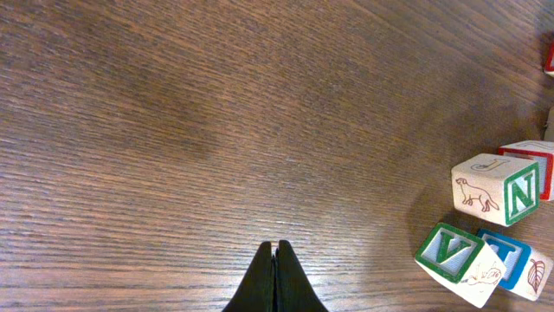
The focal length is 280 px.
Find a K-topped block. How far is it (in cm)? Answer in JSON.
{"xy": [495, 178], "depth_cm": 15.1}
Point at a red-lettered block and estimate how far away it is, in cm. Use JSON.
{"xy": [531, 150], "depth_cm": 17.1}
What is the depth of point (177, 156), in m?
0.118
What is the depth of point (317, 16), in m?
0.131
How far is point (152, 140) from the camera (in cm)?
11.4
